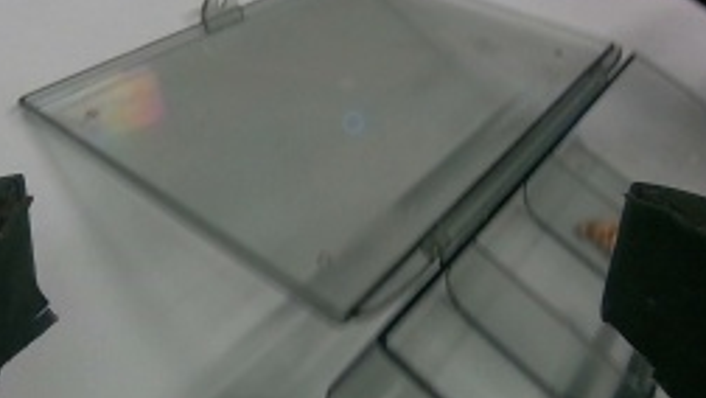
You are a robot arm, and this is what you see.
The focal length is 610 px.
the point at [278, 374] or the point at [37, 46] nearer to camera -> point at [278, 374]
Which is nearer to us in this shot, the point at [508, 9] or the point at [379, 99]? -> point at [379, 99]
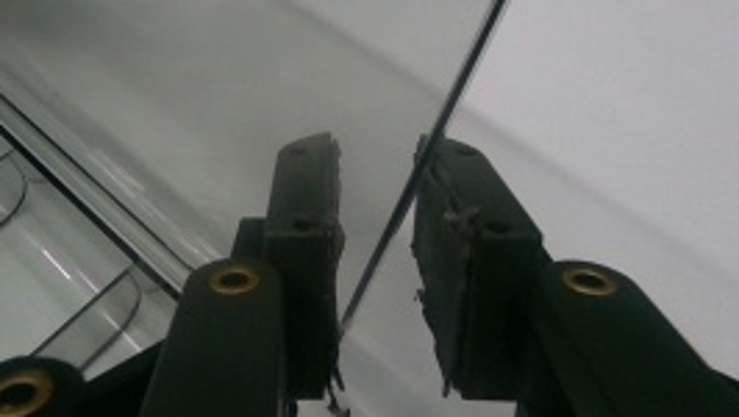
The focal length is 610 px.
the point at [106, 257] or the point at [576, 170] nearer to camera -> point at [106, 257]
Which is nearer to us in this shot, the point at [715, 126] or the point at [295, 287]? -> point at [295, 287]
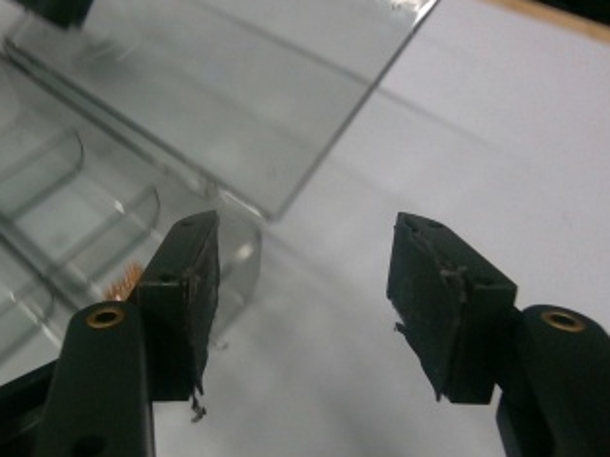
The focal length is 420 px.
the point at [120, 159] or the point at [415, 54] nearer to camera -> point at [120, 159]
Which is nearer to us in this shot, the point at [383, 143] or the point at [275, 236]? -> point at [275, 236]
